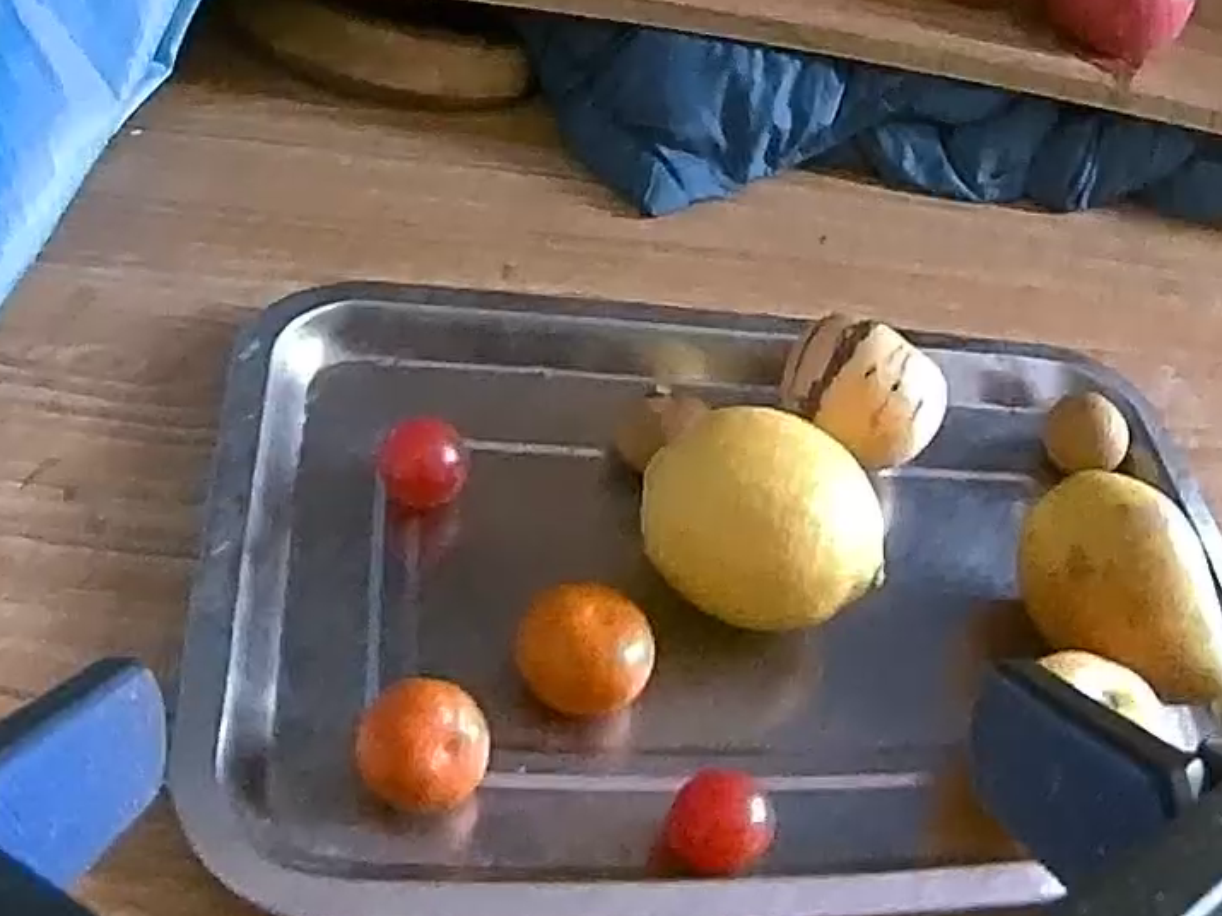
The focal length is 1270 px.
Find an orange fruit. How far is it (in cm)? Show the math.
Position in the image: (588, 646)
Edges: (515, 650), (655, 650)
Size in the image = 655 - 515 = 140 px
True size ~ 3.5 cm
Depth = focal length * true size / size in the image = 1270 * 3.5 / 140 = 31.8 cm
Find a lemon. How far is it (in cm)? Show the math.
Position in the image: (759, 516)
Edges: (687, 427), (833, 612)
Size in the image = sqrt((833 - 687)**2 + (612 - 427)**2) = 236 px
True size ~ 6.2 cm
Depth = focal length * true size / size in the image = 1270 * 6.2 / 236 = 33.4 cm
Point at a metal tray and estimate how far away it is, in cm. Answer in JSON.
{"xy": [322, 593], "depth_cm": 33.1}
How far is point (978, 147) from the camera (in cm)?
51.4
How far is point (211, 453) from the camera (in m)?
0.358
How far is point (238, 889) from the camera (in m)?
0.255
